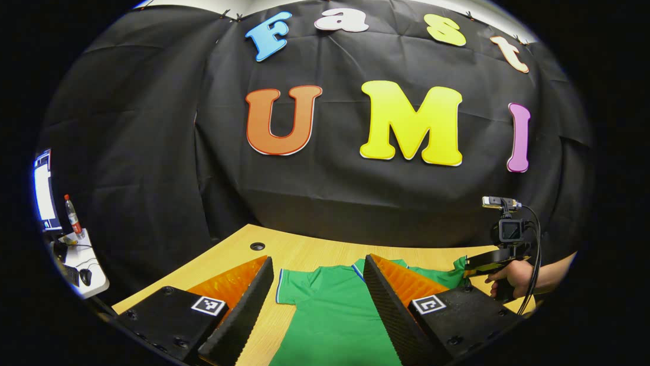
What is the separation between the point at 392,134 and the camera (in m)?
0.54

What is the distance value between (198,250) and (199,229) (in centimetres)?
12.2

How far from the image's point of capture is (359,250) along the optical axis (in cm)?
59.1

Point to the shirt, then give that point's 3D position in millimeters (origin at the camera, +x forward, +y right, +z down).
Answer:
[329,321], at (288, 11, 322)

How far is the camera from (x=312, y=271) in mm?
474

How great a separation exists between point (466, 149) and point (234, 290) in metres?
0.69

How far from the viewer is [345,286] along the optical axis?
40.9 cm

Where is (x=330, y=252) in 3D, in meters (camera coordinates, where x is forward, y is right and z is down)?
(0.574, 0.018, 0.257)

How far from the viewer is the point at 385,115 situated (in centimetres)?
53.0

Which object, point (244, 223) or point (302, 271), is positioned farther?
point (244, 223)

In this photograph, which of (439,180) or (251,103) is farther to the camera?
(251,103)

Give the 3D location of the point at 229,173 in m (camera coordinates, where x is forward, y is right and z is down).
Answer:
(0.703, -0.389, -0.043)

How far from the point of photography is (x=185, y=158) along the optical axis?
2.082 feet

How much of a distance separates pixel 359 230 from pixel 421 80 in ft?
2.04

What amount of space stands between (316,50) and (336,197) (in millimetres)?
650

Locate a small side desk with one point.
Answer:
(78, 262)

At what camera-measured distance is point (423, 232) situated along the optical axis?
580 millimetres

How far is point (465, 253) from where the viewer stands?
1.657ft

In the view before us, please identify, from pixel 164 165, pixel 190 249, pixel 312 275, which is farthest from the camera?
pixel 190 249
